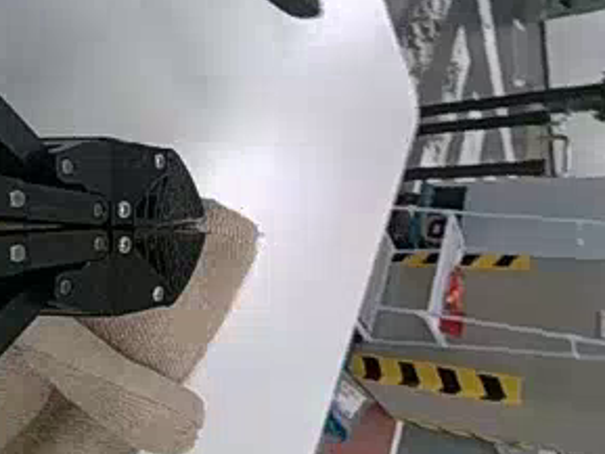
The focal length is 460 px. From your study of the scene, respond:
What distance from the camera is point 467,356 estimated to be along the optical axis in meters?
1.936

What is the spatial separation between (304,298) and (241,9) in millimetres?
262

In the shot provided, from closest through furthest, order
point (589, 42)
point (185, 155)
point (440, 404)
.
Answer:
point (185, 155) → point (440, 404) → point (589, 42)

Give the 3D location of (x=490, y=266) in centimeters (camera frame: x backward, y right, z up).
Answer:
(-217.0, 94.0, -19.8)

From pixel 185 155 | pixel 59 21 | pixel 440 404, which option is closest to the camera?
pixel 59 21

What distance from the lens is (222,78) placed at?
359mm

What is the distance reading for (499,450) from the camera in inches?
224.72

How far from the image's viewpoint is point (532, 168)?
5.991 feet

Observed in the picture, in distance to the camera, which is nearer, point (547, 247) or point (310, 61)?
point (310, 61)

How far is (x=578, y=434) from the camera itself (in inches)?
73.78

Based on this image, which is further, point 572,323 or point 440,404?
point 440,404

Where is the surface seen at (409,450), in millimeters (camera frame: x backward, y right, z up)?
(-2985, 721, -1506)

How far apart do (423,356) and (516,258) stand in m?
0.670

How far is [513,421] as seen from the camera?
79.76 inches

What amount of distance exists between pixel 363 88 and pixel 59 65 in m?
0.370

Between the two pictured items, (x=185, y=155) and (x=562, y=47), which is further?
(x=562, y=47)

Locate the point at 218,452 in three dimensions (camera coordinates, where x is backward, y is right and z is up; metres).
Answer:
(-0.354, -0.062, -0.171)

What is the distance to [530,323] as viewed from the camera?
191.5cm

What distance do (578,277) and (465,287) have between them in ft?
1.685

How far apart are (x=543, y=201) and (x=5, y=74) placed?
2.457 m

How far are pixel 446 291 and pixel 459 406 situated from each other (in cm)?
61.7

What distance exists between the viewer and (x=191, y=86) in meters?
0.333

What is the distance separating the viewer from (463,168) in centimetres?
199.9
